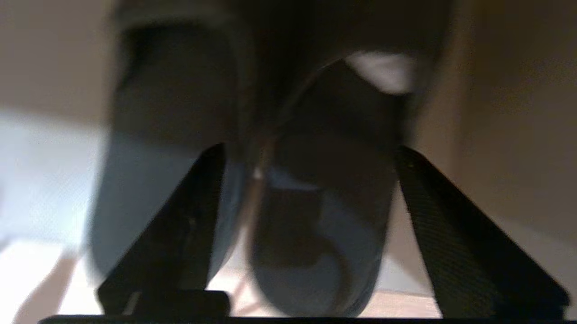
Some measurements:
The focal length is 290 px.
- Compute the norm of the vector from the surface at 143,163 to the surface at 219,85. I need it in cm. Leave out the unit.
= 5.8
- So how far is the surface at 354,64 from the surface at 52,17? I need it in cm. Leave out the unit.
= 17.0
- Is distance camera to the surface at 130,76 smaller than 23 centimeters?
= Yes
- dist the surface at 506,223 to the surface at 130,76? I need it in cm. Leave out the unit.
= 21.5
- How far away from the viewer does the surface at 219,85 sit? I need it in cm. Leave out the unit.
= 15.7
